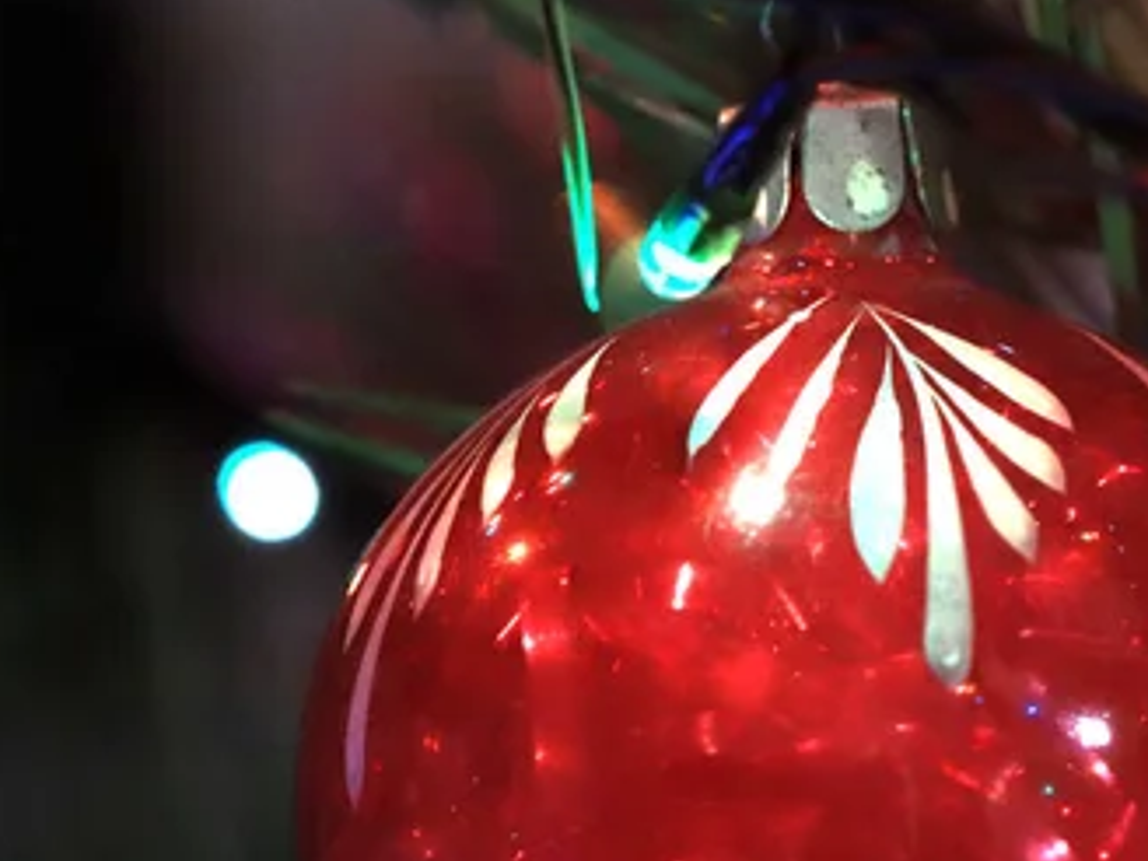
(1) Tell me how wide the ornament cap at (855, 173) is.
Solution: 0.012 m.
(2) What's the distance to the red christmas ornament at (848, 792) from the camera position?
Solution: 0.163 m.
